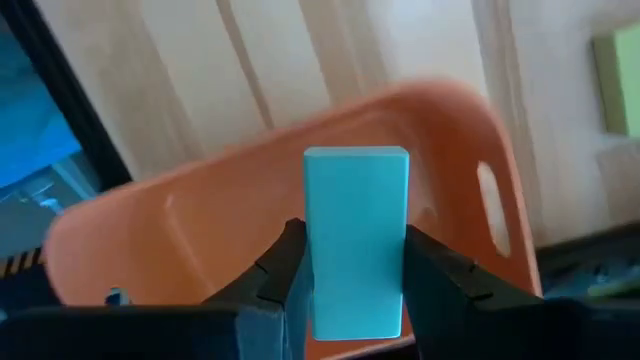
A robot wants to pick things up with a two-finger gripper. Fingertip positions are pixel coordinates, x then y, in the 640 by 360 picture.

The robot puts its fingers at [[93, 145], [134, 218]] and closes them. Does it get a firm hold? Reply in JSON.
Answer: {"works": false, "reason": "off_balance"}

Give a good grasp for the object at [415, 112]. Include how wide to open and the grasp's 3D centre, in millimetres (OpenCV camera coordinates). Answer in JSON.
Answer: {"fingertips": [[282, 93], [300, 154]], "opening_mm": 35, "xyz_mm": [-18, -33, 184]}

